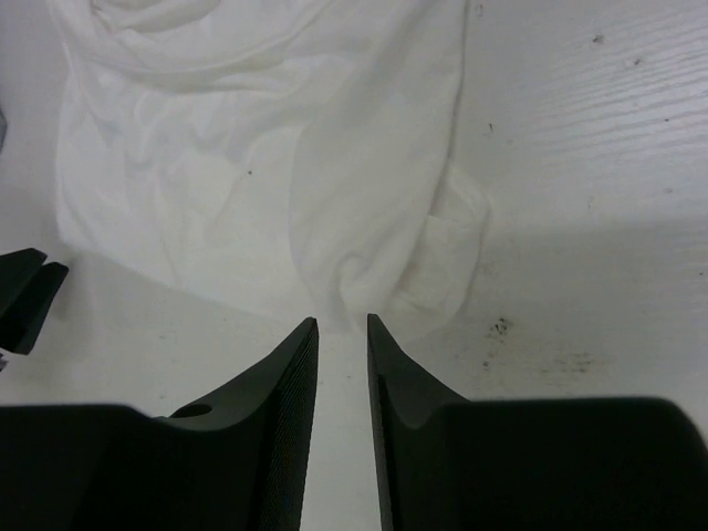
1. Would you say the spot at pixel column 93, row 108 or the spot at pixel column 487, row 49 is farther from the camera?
The spot at pixel column 93, row 108.
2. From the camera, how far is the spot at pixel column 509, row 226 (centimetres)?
Approximately 17.0 cm.
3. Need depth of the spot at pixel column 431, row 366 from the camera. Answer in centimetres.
Approximately 19.8 cm.
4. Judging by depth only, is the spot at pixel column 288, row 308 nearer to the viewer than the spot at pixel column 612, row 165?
No.
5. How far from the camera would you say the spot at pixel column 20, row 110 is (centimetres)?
Approximately 38.0 cm.
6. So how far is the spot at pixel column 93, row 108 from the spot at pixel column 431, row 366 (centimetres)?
Approximately 30.4 cm.
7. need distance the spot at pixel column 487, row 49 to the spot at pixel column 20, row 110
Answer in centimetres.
Approximately 41.2 cm.
